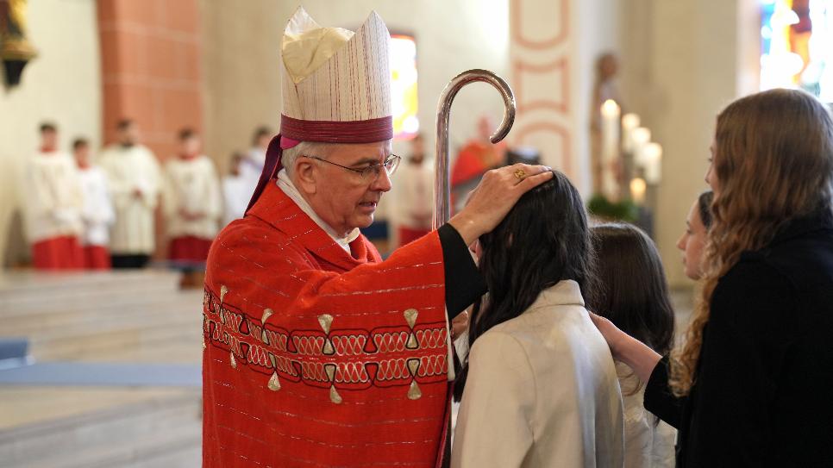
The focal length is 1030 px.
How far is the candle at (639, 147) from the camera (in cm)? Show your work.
Endpoints: (639, 126), (642, 162)
Actual size ≈ 34.0 cm
Size in pixels = √((642 - 639)² + (162 - 126)²) = 36 px
Distance = focal length · actual size / size in pixels = 1030 · 34.0 / 36 = 972.8 cm
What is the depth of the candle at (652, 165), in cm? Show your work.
Endpoints: (653, 142), (653, 184)
Actual size ≈ 39.0 cm
Size in pixels = 184 - 142 = 42 px
Distance = focal length · actual size / size in pixels = 1030 · 39.0 / 42 = 956.4 cm
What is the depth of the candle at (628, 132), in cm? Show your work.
Endpoints: (630, 112), (630, 151)
Actual size ≈ 37.3 cm
Size in pixels = 151 - 112 = 39 px
Distance = focal length · actual size / size in pixels = 1030 · 37.3 / 39 = 985.1 cm
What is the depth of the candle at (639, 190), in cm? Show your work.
Endpoints: (639, 177), (638, 204)
Actual size ≈ 22.5 cm
Size in pixels = √((639 - 638)² + (204 - 177)²) = 27 px
Distance = focal length · actual size / size in pixels = 1030 · 22.5 / 27 = 858.3 cm
